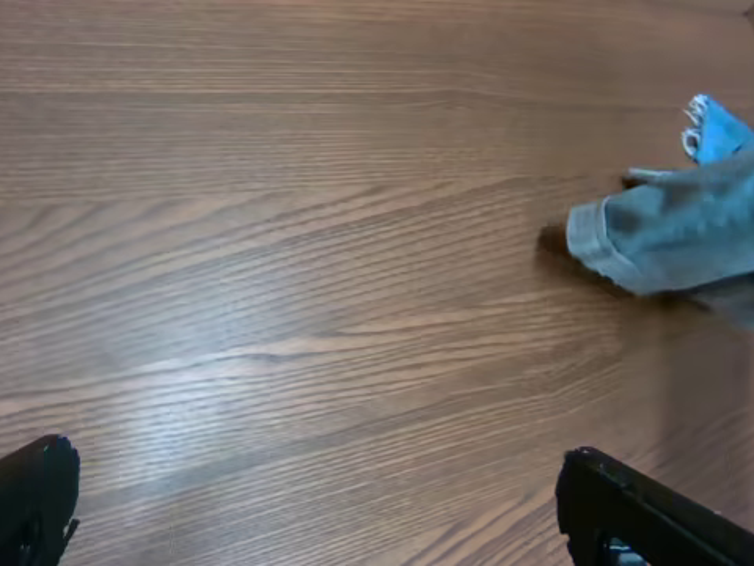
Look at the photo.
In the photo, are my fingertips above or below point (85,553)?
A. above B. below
A.

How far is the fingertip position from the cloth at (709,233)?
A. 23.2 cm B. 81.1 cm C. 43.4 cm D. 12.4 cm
C.

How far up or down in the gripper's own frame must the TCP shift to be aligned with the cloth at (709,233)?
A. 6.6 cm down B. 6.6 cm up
A.

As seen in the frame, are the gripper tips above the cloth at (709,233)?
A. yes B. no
B.

